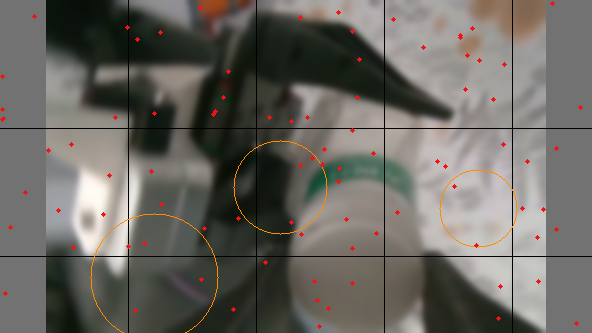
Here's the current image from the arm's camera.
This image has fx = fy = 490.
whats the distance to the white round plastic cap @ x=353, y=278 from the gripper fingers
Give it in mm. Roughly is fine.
Around 13mm to the white round plastic cap @ x=353, y=278.
